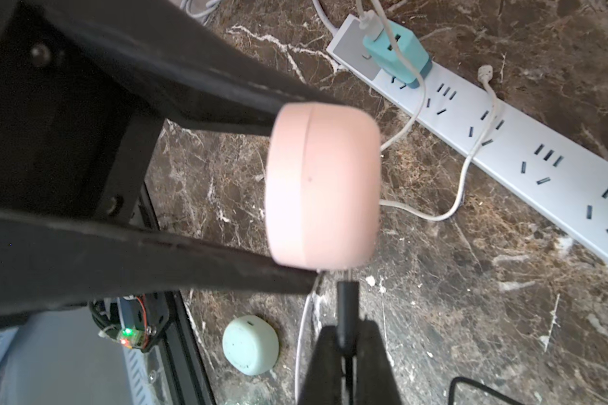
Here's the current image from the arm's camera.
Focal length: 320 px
Should someone behind the camera, looking the same way, grab the white power strip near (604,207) with their right or left hand to avoid reaching across their body?
Answer: right
For a grab at the centre of this view, which way would the grab be too far relative to the white power strip, right or left?
Answer: left
